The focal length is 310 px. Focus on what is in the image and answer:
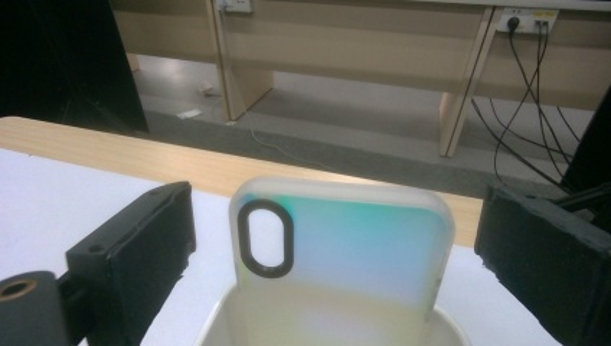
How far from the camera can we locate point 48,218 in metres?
0.299

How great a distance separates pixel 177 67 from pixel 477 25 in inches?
85.87

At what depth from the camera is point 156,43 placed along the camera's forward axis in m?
1.656

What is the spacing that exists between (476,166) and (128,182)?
61.49 inches

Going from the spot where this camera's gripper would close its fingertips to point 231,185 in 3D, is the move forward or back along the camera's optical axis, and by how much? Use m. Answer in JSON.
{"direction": "forward", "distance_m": 0.259}

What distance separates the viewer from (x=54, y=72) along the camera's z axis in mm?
1217

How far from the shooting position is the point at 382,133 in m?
1.753

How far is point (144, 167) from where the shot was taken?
0.397 metres

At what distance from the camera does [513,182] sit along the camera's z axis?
1.428 meters

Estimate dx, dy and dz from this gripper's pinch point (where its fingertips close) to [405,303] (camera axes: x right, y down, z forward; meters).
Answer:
(0.029, 0.043, 0.005)

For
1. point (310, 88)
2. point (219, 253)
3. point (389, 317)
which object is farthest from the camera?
point (310, 88)

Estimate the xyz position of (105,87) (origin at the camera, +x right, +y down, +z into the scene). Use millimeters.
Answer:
(-838, -362, 1308)

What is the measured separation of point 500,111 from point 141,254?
82.07 inches

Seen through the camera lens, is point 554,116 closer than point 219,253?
No

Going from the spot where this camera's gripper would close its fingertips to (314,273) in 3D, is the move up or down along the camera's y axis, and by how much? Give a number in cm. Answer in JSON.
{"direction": "down", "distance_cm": 3.0}

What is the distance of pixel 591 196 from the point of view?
96.3cm

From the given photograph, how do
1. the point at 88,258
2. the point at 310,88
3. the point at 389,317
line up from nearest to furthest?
the point at 88,258 → the point at 389,317 → the point at 310,88

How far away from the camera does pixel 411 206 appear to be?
0.099 m

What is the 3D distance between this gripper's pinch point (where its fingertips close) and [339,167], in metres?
1.375

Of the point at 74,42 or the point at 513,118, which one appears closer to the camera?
the point at 74,42

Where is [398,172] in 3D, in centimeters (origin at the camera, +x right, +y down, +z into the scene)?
(43.5, -0.4, 146.5)

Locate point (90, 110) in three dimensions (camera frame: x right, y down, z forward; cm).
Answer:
(-93.7, -27.4, 135.4)

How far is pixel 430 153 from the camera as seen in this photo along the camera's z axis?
159.5 centimetres

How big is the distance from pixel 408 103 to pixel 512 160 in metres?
0.737

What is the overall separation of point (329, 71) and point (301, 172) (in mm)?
1230

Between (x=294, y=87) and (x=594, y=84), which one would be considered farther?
(x=294, y=87)

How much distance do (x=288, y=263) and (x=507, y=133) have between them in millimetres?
2044
